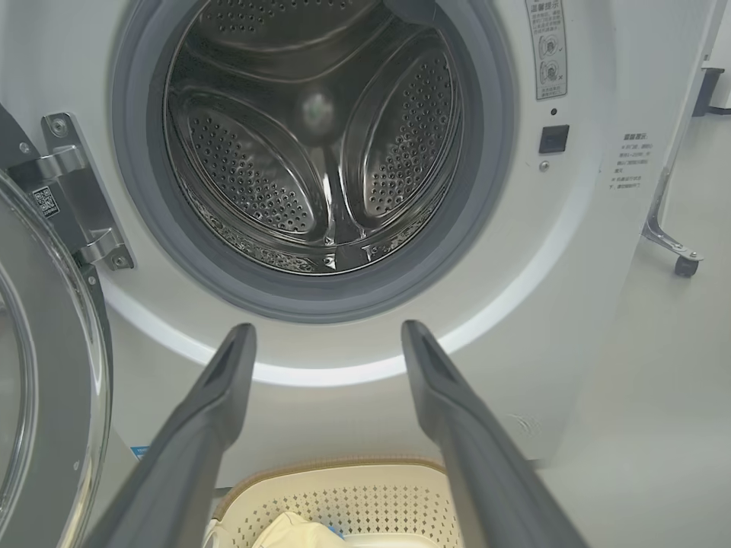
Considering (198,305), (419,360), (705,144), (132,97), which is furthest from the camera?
(705,144)

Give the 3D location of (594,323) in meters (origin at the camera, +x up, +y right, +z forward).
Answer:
(-0.053, 0.241, 0.420)

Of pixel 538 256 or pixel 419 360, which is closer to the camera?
pixel 419 360

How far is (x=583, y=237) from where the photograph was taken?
36.5 cm

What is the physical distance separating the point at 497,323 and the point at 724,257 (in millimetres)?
1090

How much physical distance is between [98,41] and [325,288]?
0.286 metres

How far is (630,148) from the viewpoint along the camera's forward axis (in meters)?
0.329

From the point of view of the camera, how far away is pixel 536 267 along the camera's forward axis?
1.268 feet

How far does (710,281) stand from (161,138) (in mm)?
1246

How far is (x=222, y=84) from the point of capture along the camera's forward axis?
56.7 centimetres

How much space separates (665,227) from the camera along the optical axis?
1147 mm

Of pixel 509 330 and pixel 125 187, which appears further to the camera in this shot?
pixel 509 330

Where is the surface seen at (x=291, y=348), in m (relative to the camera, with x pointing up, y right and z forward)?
(-0.085, -0.085, 0.412)

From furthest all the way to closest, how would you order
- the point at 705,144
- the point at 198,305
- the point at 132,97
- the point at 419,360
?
the point at 705,144 > the point at 198,305 > the point at 132,97 > the point at 419,360

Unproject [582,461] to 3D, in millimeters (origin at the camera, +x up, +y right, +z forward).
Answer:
(-285, 327, 582)

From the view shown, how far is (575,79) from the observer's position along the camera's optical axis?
314 mm

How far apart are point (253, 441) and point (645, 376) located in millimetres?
711

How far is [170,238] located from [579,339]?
0.440 m

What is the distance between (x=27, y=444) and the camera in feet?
0.697

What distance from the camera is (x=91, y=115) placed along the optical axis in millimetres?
284

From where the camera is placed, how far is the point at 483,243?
1.246 feet

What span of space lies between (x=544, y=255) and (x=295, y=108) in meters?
0.442

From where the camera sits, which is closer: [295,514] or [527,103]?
[527,103]
